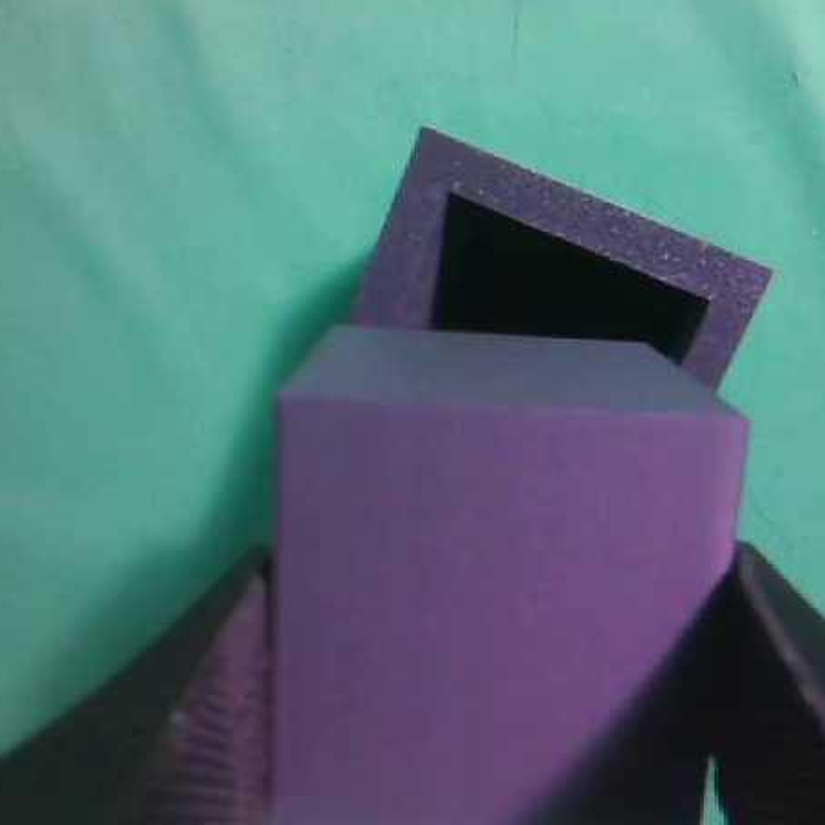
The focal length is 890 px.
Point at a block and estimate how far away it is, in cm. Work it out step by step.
Pixel: (512, 507)
Opposite edges: (275, 574), (713, 584)
Apparent size = √((713 − 275)² + (584 − 574)²) = 438 px
Physical size ≈ 5.2 cm
Distance from the camera = focal length × physical size ÷ apparent size = 890 × 5.2 ÷ 438 = 10.6 cm
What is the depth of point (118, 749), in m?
0.073
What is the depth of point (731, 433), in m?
0.105
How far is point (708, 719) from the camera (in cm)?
11.0
